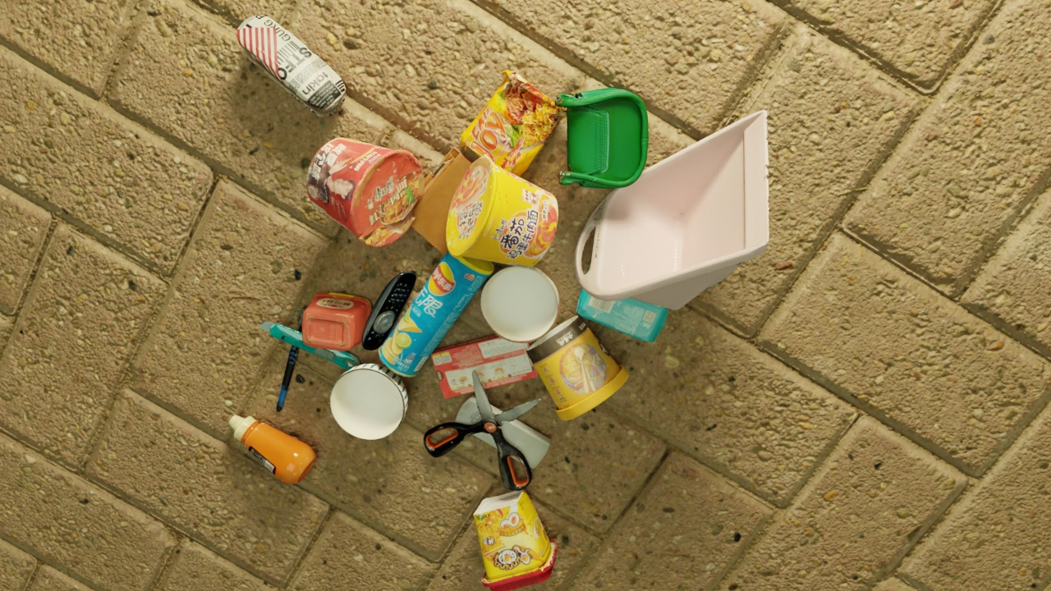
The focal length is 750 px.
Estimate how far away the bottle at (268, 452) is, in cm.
120.1
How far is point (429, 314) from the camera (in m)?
1.062
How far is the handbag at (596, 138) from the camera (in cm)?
100.8
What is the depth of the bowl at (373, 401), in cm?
115.5
